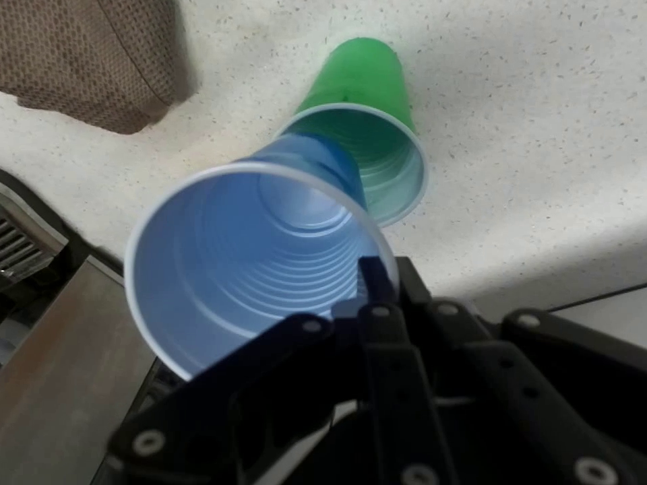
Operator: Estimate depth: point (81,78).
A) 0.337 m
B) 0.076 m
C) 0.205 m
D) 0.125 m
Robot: A
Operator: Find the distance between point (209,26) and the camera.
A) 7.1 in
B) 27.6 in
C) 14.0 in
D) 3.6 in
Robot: C
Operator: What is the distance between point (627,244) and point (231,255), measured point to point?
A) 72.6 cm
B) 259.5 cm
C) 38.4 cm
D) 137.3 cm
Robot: C
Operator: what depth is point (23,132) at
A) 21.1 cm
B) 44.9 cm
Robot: B
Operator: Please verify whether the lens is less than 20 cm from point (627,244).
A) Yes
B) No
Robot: B
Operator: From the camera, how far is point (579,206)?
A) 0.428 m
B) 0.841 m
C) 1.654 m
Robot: A
